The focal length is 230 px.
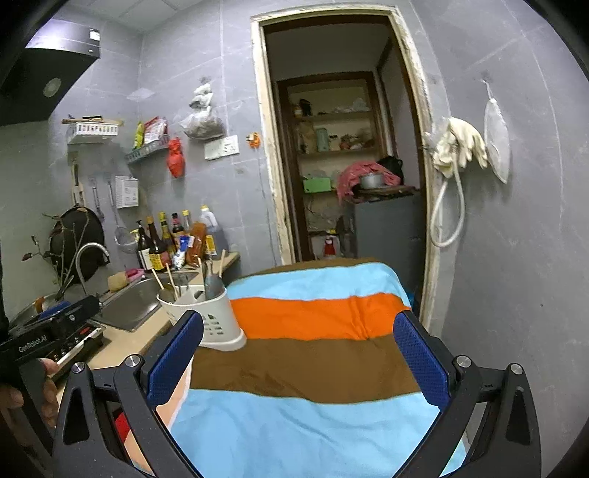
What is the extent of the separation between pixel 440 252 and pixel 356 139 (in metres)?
1.544

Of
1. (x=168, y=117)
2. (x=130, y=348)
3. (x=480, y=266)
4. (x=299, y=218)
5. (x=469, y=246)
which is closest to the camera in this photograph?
(x=130, y=348)

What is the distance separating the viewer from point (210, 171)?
0.966 metres

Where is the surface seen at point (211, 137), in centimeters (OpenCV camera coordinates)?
(-39.0, -50.8, 90.4)

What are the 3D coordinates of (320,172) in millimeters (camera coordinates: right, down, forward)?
(242, -738, 2120)

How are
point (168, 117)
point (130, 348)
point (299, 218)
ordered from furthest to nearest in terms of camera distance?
point (299, 218)
point (168, 117)
point (130, 348)

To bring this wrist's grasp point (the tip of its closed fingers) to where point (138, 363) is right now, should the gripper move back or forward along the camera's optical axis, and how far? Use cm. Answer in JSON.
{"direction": "back", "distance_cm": 6.8}

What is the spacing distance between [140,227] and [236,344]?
0.840 m

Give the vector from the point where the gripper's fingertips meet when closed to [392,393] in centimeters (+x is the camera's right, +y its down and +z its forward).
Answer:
(14.4, 18.4, 13.7)

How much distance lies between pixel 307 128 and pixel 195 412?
227.8cm

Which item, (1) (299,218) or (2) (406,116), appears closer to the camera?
(2) (406,116)

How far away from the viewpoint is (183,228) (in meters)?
1.054

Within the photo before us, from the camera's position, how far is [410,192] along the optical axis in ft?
4.194

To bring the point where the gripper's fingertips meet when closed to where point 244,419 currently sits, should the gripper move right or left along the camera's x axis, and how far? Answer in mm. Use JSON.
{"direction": "left", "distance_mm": 77}

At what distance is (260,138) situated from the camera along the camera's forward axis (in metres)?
0.893

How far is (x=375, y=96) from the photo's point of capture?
172.5cm

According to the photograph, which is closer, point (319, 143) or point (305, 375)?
point (305, 375)

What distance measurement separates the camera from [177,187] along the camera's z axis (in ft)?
3.321

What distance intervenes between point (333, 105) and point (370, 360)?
2.309 meters

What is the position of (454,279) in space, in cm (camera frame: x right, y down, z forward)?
(78.5, 15.6, 91.3)

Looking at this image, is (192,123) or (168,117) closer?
(192,123)

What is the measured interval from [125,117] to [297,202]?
5.521ft

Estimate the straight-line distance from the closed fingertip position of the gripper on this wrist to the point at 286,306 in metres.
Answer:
0.448

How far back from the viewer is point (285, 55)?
1.664 metres

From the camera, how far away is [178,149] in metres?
0.906

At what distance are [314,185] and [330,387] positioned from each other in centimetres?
192.0

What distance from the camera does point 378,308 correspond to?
1.634 feet
